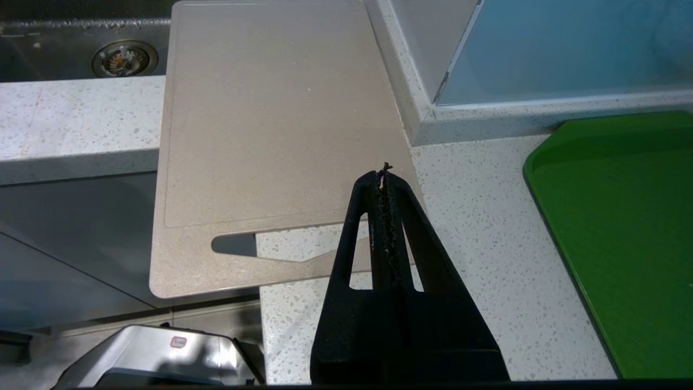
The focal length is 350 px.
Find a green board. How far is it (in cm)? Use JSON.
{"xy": [609, 168], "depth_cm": 39.5}
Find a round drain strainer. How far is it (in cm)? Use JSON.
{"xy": [126, 58], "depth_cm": 64.5}
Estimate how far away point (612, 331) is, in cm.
29.7
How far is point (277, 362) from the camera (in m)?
0.264
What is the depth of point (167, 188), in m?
0.312
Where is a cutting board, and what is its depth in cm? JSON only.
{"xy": [282, 123], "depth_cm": 36.0}
